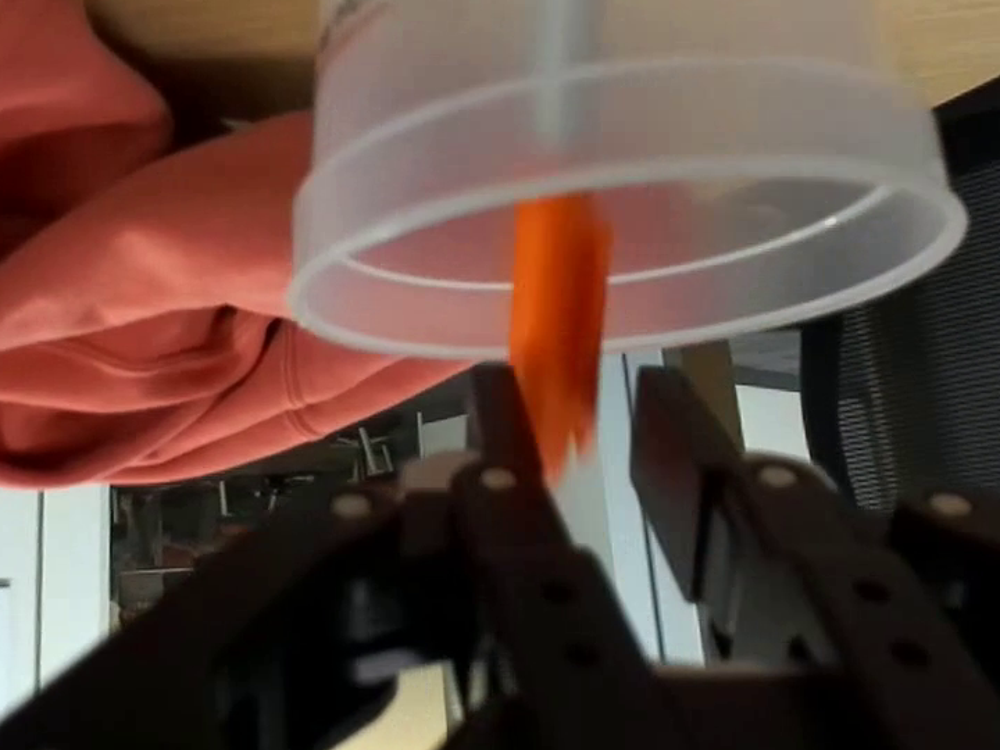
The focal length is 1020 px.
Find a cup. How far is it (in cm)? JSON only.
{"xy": [713, 15], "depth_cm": 13.1}
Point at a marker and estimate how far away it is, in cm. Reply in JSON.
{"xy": [559, 307], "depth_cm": 16.5}
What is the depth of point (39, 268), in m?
0.267
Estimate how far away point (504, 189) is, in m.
0.128
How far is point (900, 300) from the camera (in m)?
1.139
